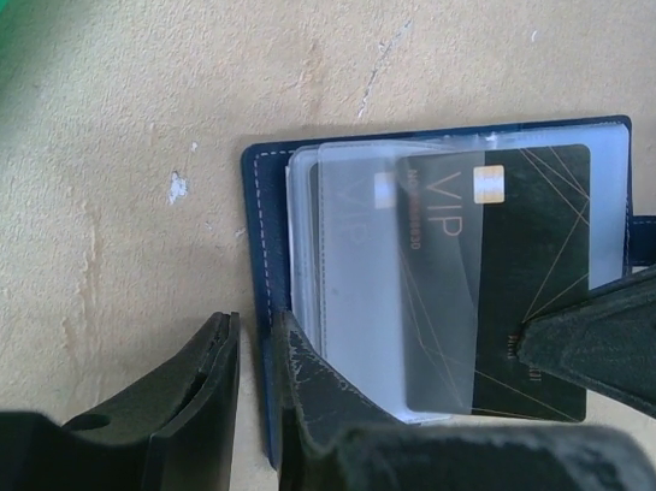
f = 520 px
Relative to my fingers, the black VIP card @ (492, 212) is on my right.
